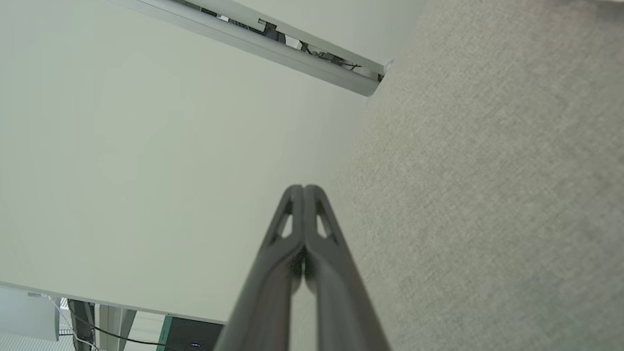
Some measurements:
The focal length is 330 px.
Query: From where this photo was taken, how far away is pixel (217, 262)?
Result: About 99.2 cm.
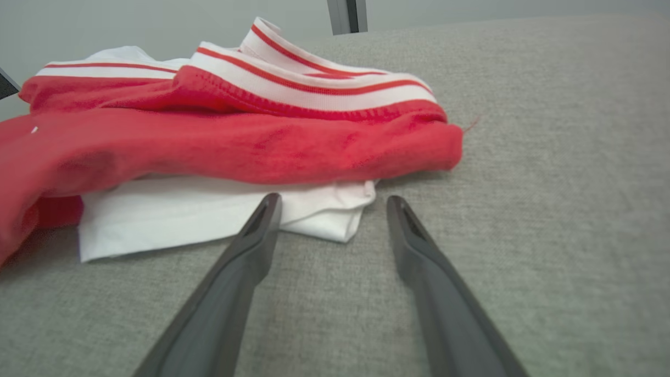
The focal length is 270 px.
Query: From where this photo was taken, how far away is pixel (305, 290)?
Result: About 9.1 cm.
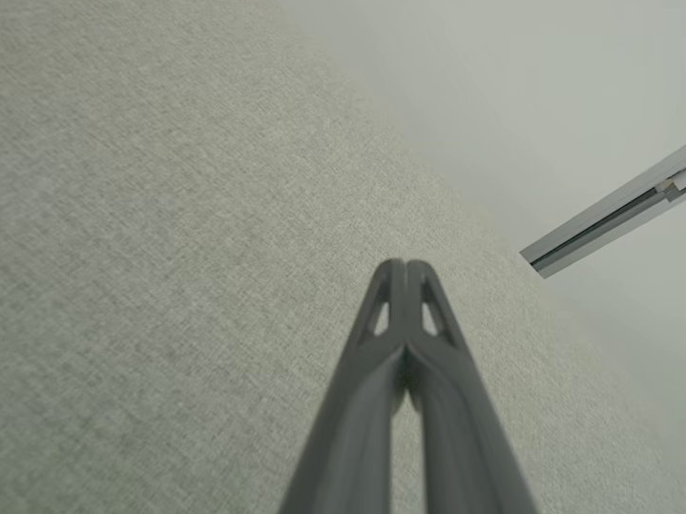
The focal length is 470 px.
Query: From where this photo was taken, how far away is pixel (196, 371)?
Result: About 16.8 cm.
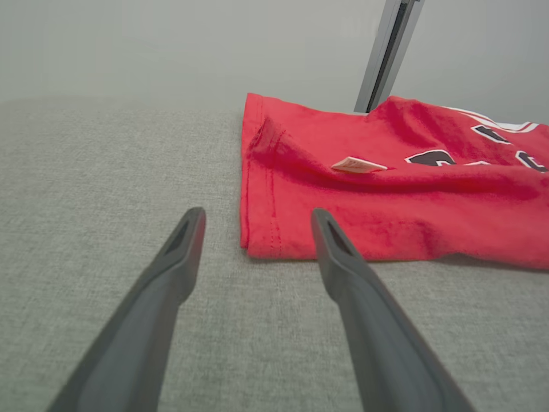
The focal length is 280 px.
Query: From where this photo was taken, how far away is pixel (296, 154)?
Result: About 18.6 cm.
